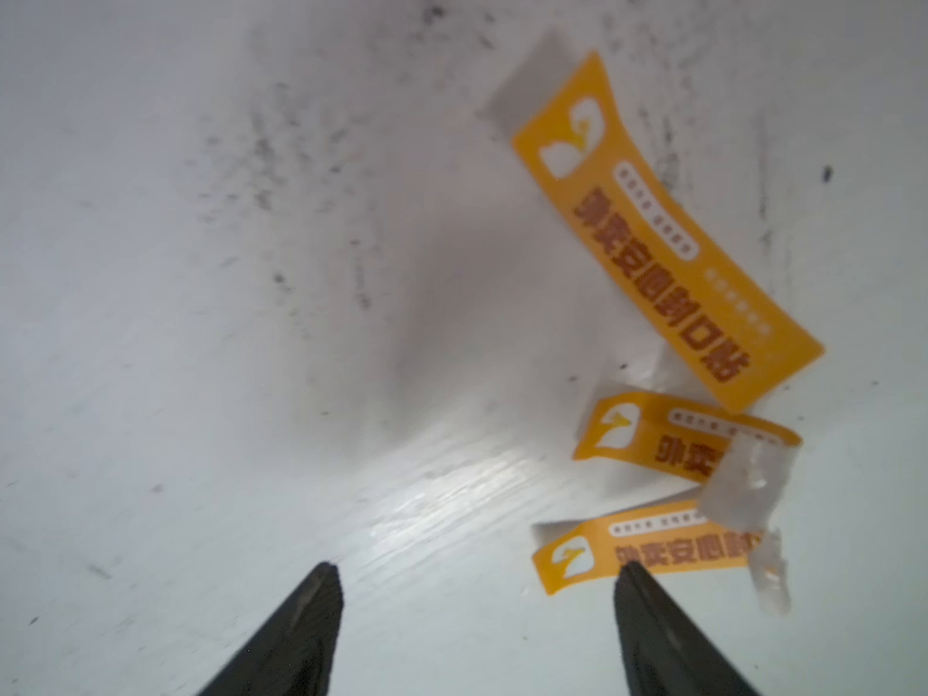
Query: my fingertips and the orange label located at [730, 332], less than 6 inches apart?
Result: yes
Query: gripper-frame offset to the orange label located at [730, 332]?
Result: 2.0 inches to the right, 2.1 inches up, 0.6 inches forward
